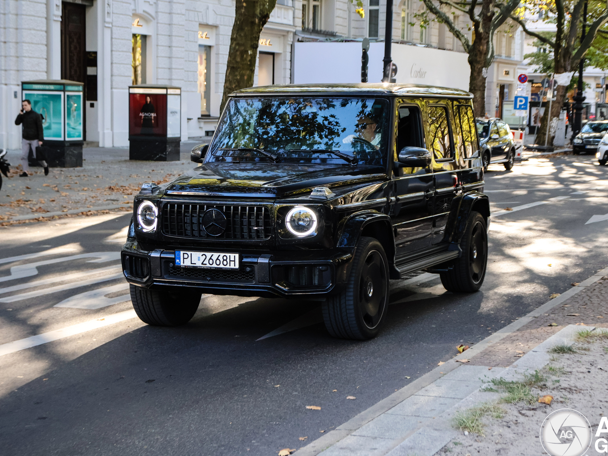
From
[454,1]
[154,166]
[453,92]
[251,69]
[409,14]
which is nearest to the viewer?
[453,92]

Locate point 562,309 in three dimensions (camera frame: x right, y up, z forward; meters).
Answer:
(2.23, -0.71, 7.61)

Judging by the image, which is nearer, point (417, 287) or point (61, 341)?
point (61, 341)

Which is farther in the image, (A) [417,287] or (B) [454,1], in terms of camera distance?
(B) [454,1]

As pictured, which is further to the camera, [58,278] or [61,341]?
[58,278]

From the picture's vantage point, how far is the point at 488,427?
4056 mm

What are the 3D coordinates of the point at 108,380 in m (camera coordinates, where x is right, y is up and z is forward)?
(-1.22, -0.95, 5.51)

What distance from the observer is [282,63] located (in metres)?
41.5

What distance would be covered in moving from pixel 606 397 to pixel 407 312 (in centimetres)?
319

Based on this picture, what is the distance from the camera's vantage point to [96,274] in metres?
9.06

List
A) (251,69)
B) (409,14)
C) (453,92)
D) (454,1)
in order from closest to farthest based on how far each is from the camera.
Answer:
(453,92) → (251,69) → (454,1) → (409,14)

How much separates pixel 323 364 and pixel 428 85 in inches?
117

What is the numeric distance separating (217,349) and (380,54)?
30.8 m

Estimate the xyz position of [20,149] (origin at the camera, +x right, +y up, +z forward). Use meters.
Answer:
(-8.27, 2.28, 25.89)

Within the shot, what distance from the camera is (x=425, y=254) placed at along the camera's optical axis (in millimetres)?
7471

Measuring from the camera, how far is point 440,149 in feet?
25.8

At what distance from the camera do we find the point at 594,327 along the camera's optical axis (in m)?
5.94

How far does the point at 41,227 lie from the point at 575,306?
8014 millimetres

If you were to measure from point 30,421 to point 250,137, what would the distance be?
10.5ft

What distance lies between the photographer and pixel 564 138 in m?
41.0

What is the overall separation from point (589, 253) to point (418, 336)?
17.0ft

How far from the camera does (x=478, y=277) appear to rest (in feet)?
28.2

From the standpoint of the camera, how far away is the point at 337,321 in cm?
623
